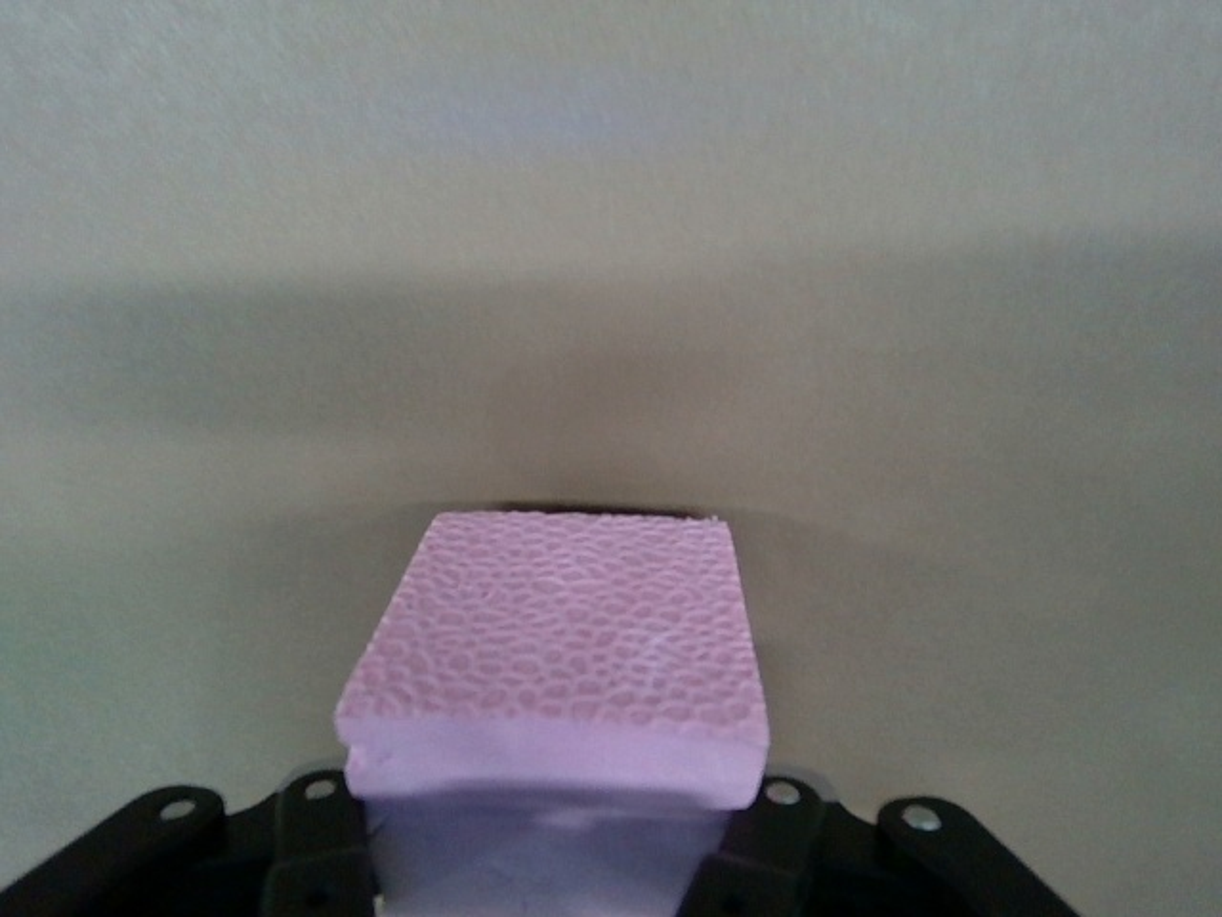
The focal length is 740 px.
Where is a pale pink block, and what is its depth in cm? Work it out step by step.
Pixel: (554, 650)
Edge pixels: (365, 650), (756, 664)
Size in the image = √((756 - 365)² + (664 - 650)²) = 391 px
Physical size ≈ 5.9 cm
Depth = focal length · physical size / size in the image = 740 · 5.9 / 391 = 11.2 cm
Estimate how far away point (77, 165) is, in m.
0.140
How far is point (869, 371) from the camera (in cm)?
14.6
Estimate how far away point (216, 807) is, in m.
0.109
